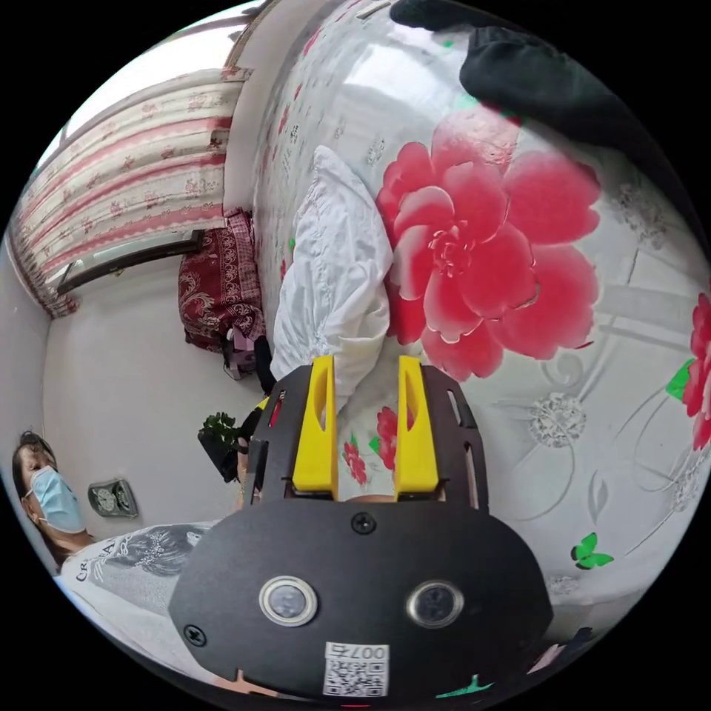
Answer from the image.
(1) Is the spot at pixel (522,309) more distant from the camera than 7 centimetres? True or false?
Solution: True
